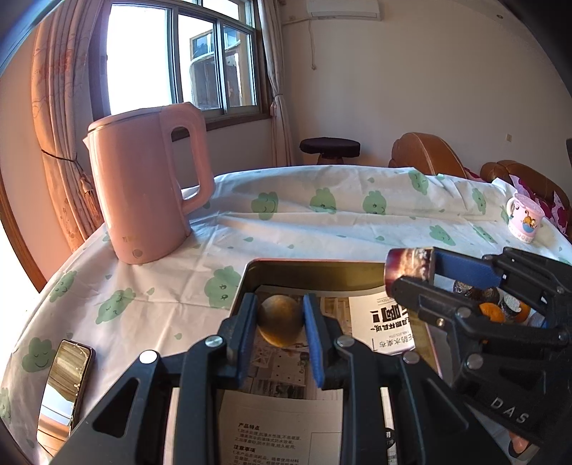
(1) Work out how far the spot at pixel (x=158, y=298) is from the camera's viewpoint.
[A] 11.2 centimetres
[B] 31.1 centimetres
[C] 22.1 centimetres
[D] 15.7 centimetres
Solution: C
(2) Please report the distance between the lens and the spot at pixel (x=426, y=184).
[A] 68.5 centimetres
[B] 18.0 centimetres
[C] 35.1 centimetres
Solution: C
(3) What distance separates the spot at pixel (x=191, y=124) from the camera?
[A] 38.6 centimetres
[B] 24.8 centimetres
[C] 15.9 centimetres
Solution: B
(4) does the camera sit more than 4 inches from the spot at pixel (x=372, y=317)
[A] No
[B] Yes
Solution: B
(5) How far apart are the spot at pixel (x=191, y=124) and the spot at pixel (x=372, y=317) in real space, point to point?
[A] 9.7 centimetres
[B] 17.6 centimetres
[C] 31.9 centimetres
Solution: C
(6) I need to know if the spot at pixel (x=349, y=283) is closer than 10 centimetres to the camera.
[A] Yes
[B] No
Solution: B
